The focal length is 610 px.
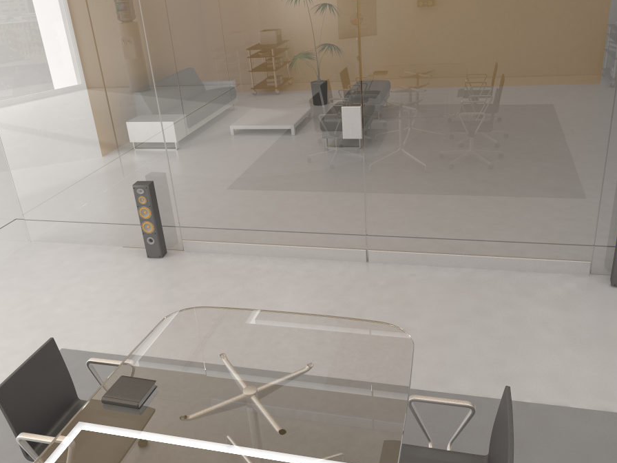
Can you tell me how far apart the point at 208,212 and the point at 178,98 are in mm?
1017

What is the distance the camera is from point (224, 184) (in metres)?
5.21

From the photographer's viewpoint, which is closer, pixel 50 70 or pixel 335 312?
pixel 335 312

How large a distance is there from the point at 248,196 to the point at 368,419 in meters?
3.06

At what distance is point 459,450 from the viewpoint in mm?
3182

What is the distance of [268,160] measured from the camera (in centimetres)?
501

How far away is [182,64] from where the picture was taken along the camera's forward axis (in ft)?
15.9

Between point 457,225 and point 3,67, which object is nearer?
point 457,225

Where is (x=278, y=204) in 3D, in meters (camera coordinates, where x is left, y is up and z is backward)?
(0.25, 0.22, -5.16)

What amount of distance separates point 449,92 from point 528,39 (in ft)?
2.01

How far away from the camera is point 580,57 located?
4099 mm

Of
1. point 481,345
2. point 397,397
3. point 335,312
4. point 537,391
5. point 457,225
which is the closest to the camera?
point 397,397

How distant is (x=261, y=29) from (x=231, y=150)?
39.9 inches

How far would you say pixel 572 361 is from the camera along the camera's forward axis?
12.4ft

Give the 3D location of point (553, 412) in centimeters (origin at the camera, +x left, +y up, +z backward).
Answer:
(-135, -100, -339)

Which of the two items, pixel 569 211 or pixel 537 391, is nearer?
pixel 537 391

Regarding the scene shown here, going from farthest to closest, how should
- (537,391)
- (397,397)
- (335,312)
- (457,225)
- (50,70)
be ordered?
(50,70), (457,225), (335,312), (537,391), (397,397)

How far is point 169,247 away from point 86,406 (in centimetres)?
313

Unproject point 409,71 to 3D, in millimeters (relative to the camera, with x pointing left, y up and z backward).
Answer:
(-724, 1145, -4422)

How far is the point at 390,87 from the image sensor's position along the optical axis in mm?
4504

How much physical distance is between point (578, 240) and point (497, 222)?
0.59 meters

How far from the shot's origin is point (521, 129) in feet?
14.4

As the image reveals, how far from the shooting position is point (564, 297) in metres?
4.44
